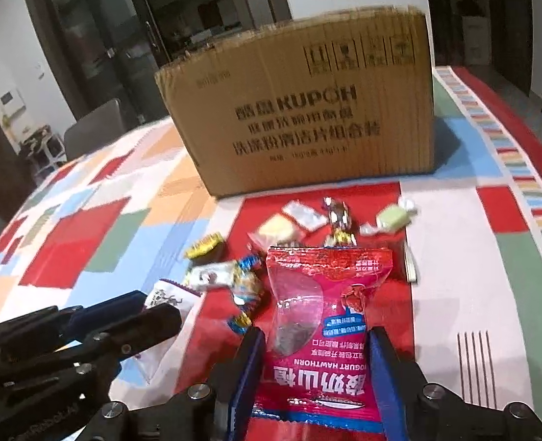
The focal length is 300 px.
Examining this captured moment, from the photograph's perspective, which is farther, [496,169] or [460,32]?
[460,32]

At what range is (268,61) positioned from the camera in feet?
0.70

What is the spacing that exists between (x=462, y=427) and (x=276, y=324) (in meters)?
0.08

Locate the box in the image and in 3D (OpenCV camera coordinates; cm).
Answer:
(310, 110), at (3.0, -9.1, 23.6)

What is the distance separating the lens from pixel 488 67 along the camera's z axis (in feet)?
7.74

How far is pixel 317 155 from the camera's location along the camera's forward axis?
266 millimetres

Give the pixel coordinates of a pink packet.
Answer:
[325, 322]

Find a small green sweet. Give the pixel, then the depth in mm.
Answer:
(391,217), 219 mm

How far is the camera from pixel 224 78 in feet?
0.76

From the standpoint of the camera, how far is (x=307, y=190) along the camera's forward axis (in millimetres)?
291

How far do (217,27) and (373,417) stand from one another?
386.7 cm

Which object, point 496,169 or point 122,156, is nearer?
point 496,169

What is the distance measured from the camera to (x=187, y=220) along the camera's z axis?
1.065 ft

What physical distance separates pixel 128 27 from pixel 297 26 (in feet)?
5.71

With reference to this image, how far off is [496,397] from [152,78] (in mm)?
1940

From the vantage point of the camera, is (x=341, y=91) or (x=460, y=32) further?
(x=460, y=32)

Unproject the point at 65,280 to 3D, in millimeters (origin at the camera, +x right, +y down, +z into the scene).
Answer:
(-285, 71, 339)

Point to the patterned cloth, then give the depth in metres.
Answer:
(530, 268), 0.151 metres

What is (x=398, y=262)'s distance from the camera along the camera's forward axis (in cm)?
19.0

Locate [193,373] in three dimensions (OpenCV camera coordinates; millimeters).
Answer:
(-57, 103, 186)

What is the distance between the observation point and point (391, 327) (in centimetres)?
16.4
